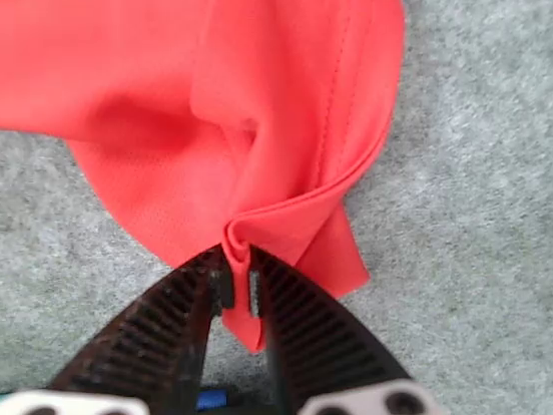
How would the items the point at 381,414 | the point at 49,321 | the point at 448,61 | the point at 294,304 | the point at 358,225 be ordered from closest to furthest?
the point at 381,414 → the point at 294,304 → the point at 448,61 → the point at 358,225 → the point at 49,321

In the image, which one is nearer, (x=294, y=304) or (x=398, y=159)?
(x=294, y=304)

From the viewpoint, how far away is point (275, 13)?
12.9cm

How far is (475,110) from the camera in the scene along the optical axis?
0.146 m

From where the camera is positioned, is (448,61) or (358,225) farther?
(358,225)

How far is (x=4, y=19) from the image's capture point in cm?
13.4

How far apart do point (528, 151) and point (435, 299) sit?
65mm

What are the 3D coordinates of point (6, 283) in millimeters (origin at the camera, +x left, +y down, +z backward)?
(113, 32, -189)

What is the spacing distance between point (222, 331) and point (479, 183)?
11.7cm

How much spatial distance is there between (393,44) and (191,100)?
0.060 meters

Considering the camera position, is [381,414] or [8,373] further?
[8,373]

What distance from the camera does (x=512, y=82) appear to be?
14.1 cm

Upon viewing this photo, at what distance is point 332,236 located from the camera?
6.27 inches

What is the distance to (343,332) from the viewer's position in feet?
0.318

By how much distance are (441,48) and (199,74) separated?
7.2 centimetres

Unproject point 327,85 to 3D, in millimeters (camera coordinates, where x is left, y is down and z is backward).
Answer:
(-15, -37, -139)

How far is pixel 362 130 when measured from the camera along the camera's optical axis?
138 millimetres

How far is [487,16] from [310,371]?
0.111 metres

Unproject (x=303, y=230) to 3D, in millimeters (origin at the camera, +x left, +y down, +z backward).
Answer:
(-9, 7, -150)

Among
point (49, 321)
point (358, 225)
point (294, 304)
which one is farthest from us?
point (49, 321)

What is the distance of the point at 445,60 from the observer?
0.454 feet

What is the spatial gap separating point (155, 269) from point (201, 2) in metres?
0.102

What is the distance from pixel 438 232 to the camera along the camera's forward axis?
167 millimetres
